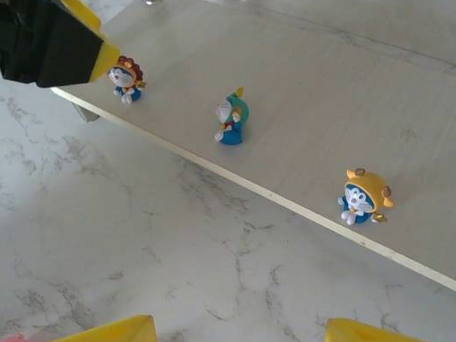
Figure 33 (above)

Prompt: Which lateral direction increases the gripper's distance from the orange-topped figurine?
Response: left

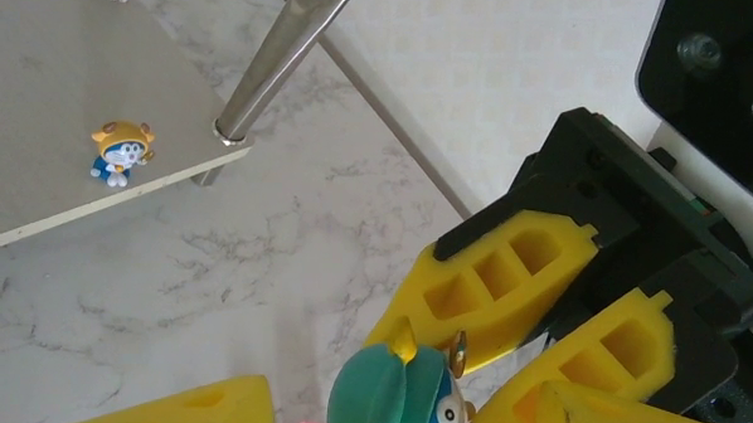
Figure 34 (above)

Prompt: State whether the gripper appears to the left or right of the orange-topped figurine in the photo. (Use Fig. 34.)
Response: right

